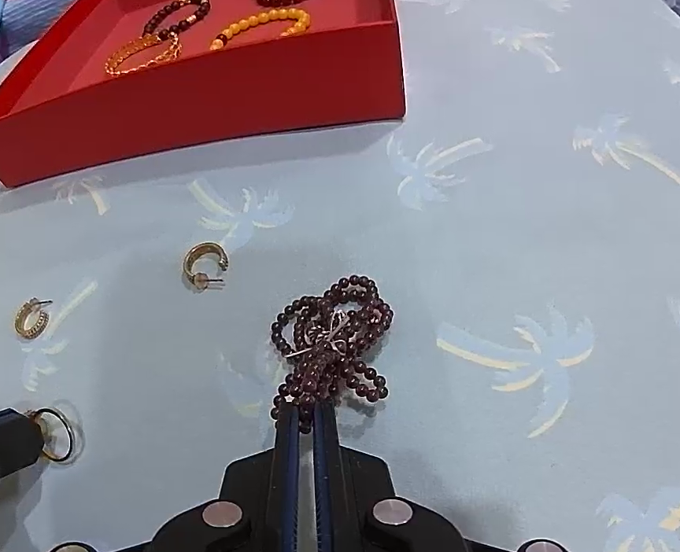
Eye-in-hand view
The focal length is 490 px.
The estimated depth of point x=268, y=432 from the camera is 14.4 cm.
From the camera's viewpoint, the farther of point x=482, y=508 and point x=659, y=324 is point x=659, y=324.
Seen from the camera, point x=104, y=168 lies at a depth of 23.3 cm.
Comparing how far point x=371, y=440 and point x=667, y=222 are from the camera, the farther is point x=667, y=222.
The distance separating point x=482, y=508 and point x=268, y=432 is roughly 6.8 cm.
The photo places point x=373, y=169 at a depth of 20.0 cm.
